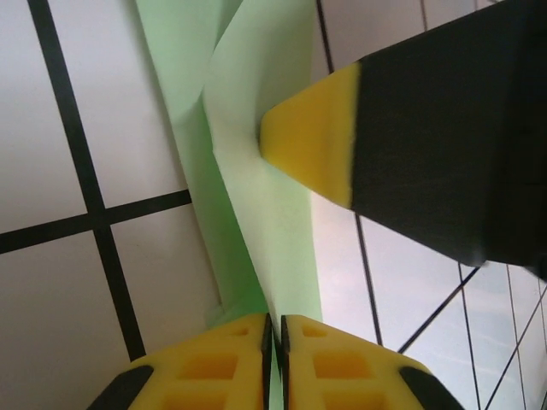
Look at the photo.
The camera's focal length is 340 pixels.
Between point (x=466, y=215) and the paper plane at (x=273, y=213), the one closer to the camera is point (x=466, y=215).
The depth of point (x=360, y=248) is 147 mm.
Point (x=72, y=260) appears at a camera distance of 75 mm.
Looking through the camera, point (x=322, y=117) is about 86 mm away.
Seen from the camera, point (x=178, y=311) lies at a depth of 91 mm.
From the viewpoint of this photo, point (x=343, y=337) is 75 mm away.
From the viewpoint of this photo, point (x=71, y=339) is 74 mm away.
